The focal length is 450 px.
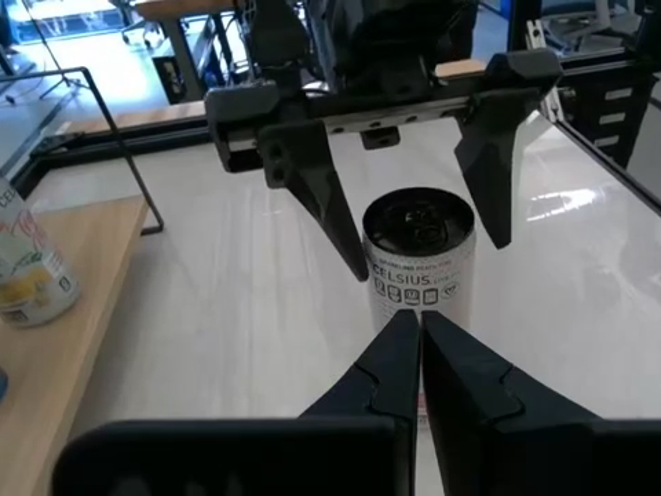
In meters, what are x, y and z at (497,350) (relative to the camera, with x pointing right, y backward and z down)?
(0.136, -0.349, 0.084)

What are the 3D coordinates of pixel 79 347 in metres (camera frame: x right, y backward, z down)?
(-0.182, -0.343, 0.073)

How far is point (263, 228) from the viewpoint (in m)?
0.519

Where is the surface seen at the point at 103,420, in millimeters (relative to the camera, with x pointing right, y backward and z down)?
(-169, -349, 130)

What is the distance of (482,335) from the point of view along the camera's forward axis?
0.363 m

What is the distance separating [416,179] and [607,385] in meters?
0.322

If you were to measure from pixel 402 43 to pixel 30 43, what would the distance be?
4498 mm

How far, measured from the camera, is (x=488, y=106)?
23.8 centimetres

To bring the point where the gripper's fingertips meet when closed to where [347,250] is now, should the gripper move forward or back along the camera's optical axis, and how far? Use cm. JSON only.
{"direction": "forward", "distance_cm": 12.9}

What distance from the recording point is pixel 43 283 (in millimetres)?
347

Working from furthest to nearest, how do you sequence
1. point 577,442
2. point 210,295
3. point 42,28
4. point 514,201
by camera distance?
point 42,28 → point 514,201 → point 210,295 → point 577,442

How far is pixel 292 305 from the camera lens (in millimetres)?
417

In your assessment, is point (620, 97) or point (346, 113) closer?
point (346, 113)

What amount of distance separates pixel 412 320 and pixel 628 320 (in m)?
0.348

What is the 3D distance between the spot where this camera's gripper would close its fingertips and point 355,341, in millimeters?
272

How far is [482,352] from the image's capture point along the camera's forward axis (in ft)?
0.256

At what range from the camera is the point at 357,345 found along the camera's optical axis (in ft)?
1.215

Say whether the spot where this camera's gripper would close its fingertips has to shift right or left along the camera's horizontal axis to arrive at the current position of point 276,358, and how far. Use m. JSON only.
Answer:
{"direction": "left", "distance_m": 0.065}

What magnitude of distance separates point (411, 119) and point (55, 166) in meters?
0.632

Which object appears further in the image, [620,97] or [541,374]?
[620,97]

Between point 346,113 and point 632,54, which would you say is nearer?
point 346,113

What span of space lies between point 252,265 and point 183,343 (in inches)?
4.18

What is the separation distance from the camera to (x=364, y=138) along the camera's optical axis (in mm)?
268

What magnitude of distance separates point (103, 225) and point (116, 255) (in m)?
0.063

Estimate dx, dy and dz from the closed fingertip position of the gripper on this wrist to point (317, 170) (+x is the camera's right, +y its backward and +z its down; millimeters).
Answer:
(-27, -122, -60)

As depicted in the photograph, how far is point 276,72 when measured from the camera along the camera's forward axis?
64.6 cm

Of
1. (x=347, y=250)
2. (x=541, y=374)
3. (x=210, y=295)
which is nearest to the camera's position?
(x=347, y=250)
